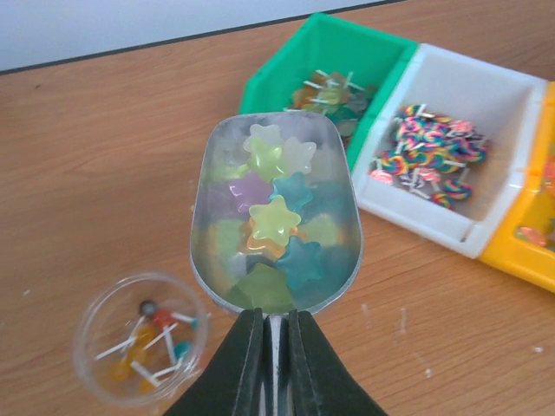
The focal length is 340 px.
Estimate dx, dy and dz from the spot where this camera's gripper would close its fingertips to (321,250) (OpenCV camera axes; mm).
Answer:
(15, -21, 21)

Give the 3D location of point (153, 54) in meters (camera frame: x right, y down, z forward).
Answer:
(-0.167, -0.217, 0.469)

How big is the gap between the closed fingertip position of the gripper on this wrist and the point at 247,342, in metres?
0.025

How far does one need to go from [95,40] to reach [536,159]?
56.3 centimetres

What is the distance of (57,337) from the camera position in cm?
26.9

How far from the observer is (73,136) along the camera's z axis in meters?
0.388

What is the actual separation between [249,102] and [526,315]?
295 millimetres

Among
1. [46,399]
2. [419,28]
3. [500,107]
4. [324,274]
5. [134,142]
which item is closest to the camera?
[324,274]

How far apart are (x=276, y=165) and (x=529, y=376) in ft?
0.872

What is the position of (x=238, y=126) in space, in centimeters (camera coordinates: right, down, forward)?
(-1.5, -3.4, 13.7)

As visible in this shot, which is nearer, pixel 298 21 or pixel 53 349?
pixel 53 349

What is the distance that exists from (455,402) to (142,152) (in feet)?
1.204

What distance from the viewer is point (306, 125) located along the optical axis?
0.137 m

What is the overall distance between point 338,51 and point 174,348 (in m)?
0.341

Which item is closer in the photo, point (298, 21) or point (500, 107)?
point (500, 107)

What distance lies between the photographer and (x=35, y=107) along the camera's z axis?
41.5 centimetres

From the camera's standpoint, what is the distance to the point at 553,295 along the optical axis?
28.4 cm

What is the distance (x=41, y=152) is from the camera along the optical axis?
0.375 metres

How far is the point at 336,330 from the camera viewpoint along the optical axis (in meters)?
0.270

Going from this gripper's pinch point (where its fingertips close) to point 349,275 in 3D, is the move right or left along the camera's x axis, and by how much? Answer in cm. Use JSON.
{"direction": "right", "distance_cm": 2.3}

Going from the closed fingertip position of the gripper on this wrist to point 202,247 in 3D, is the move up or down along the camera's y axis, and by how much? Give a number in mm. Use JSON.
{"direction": "up", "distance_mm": 21}

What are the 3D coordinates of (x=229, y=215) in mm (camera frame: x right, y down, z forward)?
(-16, 2, 125)

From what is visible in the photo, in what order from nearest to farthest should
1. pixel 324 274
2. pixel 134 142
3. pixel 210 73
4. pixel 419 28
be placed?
pixel 324 274
pixel 134 142
pixel 210 73
pixel 419 28

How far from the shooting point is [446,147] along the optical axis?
1.145 feet

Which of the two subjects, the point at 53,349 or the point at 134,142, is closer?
the point at 53,349

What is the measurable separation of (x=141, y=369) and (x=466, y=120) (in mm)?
392

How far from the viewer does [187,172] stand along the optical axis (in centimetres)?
35.6
